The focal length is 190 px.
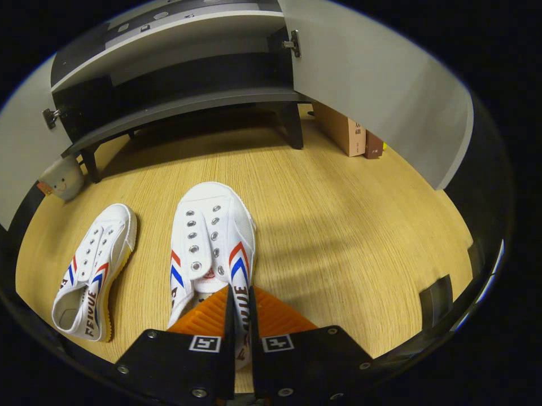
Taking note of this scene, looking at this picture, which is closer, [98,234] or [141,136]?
[98,234]

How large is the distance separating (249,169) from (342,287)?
0.215m

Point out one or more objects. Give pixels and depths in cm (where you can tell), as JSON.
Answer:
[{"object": "pot", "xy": [60, 179]}, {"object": "shoe cabinet", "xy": [181, 101], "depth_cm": 20.9}]

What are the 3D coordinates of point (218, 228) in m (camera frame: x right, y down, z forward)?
(-0.044, 0.024, 0.148)

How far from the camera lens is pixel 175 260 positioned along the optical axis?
0.407 ft

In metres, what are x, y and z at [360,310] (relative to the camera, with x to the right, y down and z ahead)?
(0.090, 0.110, 0.127)

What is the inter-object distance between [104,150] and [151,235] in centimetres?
50.0

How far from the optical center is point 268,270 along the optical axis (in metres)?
0.160

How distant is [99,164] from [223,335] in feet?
1.783

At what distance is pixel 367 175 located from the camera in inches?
10.30

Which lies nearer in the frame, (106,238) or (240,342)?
(240,342)

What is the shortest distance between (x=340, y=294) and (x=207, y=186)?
0.587 ft

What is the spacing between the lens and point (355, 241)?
0.181 m

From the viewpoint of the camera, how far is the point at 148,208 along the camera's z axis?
0.211 metres

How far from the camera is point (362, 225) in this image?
0.196m

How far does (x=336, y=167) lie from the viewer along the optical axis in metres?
0.272

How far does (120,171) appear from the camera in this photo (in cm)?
28.4

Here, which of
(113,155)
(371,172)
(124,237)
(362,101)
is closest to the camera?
(362,101)
